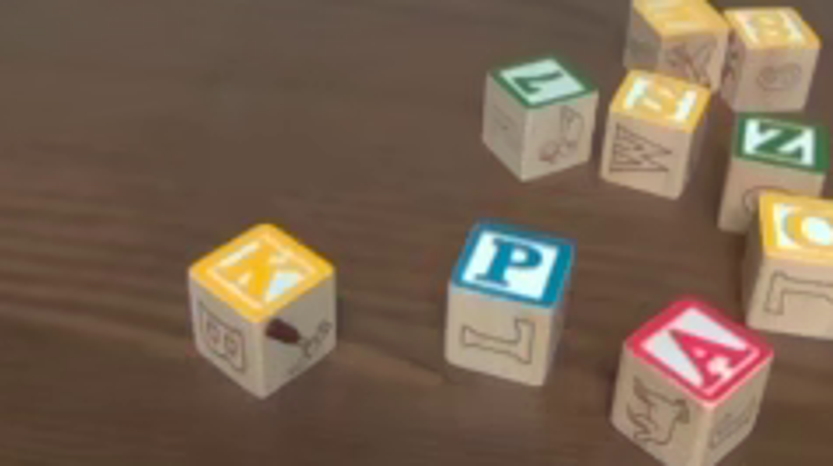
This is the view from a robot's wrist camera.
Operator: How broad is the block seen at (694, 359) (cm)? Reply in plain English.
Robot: Approximately 4.0 cm.
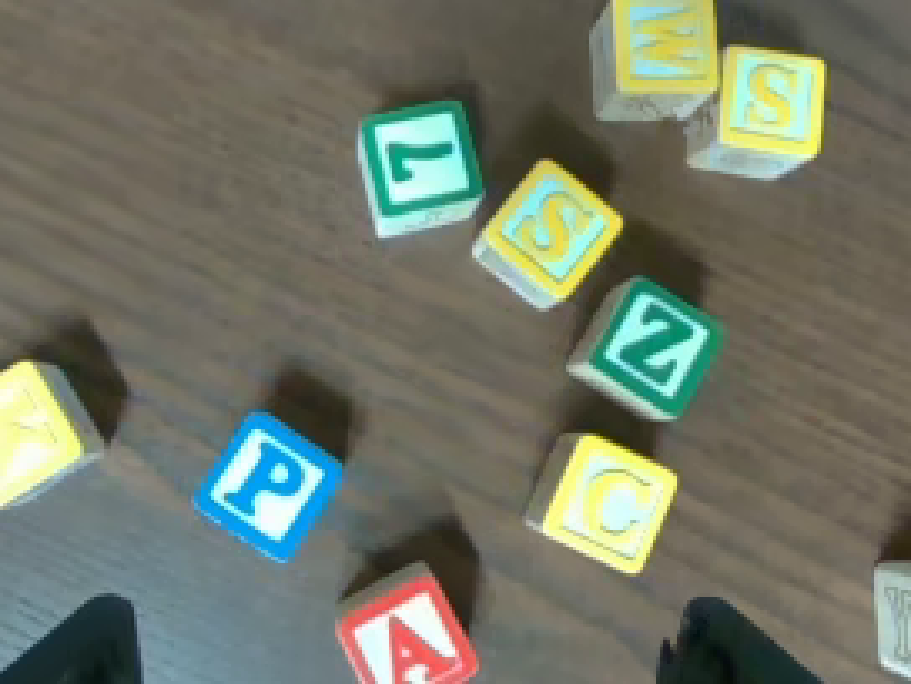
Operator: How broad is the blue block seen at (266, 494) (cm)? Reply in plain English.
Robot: Approximately 3.0 cm.
